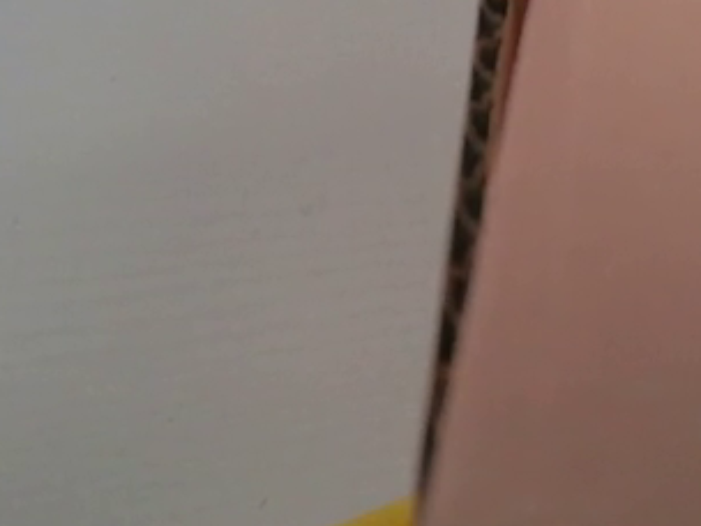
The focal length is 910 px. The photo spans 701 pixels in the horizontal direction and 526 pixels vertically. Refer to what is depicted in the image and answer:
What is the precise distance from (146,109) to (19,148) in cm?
2.7

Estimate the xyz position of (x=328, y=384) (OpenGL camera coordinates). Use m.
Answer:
(-0.004, -0.025, -0.196)

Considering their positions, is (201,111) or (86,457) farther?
(201,111)

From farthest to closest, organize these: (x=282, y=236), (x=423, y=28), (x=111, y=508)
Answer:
(x=423, y=28), (x=282, y=236), (x=111, y=508)

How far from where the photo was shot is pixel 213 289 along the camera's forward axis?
0.198 metres

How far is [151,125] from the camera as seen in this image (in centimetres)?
20.8

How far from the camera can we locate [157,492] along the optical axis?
18.4cm

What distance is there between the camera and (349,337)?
200 millimetres

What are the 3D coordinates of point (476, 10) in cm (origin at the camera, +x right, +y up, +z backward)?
(3.3, 6.6, -23.1)

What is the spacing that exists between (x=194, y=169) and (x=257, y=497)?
0.071 m

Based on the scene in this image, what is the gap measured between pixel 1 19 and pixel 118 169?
44 mm

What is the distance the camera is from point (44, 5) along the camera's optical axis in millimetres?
213

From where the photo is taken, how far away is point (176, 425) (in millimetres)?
189

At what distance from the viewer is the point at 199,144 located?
208 mm

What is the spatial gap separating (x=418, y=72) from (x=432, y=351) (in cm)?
7.1

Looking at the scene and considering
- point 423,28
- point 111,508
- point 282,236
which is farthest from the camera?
point 423,28

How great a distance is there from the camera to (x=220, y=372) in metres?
0.193

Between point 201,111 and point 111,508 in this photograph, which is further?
point 201,111

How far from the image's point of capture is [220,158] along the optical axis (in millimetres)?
208

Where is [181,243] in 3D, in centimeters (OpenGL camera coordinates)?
(-3.5, 0.5, -20.1)

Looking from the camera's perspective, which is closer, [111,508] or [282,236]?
[111,508]

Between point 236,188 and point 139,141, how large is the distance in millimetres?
23
